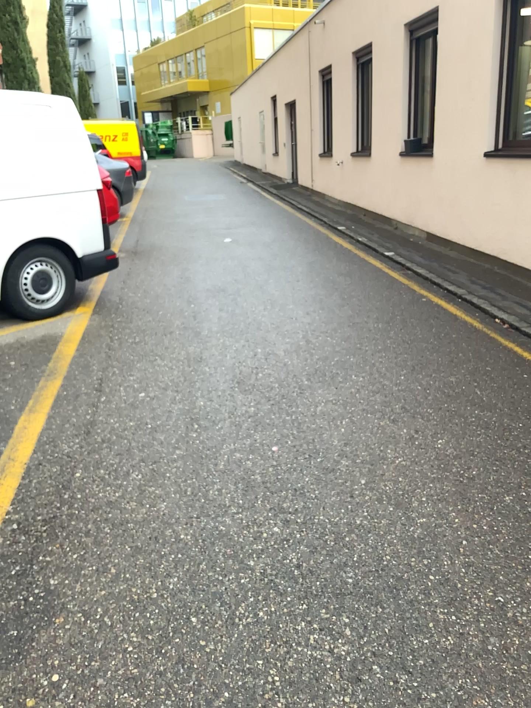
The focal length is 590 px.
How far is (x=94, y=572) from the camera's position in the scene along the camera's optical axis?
2180 mm

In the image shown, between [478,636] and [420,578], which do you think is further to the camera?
[420,578]

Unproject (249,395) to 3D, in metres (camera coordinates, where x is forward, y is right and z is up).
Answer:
(3.65, -0.10, -0.30)

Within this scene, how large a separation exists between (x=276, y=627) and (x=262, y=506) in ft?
2.21

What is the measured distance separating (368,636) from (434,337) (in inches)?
124

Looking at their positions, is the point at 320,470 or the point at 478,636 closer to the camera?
the point at 478,636

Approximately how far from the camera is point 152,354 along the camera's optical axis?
4.38m

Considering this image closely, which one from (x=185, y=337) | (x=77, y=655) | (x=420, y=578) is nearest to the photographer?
(x=77, y=655)

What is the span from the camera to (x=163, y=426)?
10.8ft

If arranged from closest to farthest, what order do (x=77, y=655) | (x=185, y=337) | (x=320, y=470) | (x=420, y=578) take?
1. (x=77, y=655)
2. (x=420, y=578)
3. (x=320, y=470)
4. (x=185, y=337)

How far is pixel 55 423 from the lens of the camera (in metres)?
3.36

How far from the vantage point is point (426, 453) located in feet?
9.77

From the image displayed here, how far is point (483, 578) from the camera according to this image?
2125 millimetres

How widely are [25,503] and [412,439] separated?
191cm

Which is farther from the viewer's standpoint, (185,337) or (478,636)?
(185,337)

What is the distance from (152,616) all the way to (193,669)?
25 centimetres

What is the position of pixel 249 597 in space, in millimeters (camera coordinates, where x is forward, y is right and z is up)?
(2057, -54, -871)

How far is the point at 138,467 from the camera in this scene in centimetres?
288

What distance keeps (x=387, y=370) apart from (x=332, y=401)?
647mm

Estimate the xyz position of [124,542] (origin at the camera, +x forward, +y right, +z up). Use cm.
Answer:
(234, -55, -77)

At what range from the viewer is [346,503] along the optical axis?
2.58 metres

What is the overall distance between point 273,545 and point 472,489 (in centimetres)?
97

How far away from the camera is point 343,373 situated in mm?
3980
